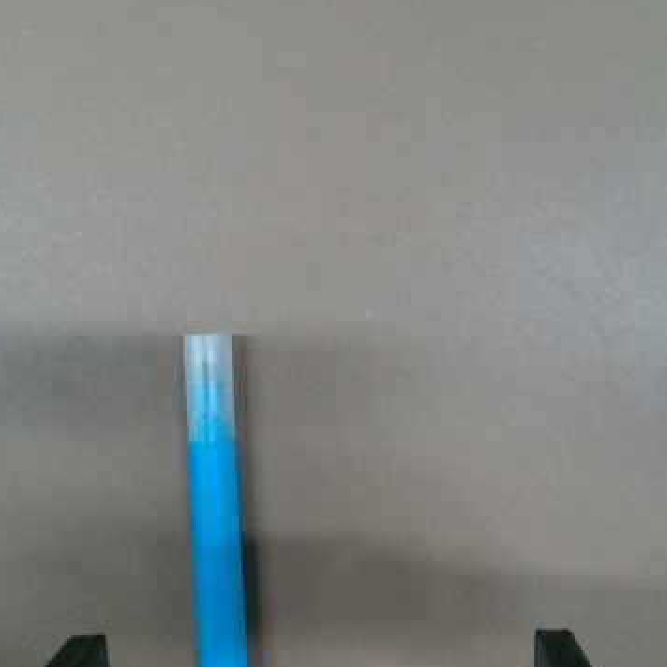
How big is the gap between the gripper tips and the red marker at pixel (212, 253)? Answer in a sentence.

No red marker in view, so I can't say.

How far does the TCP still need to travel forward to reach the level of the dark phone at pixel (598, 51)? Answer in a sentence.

I can't answer that: there isn't a dark phone in the photo.

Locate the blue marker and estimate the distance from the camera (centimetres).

(219, 559), 22.9cm

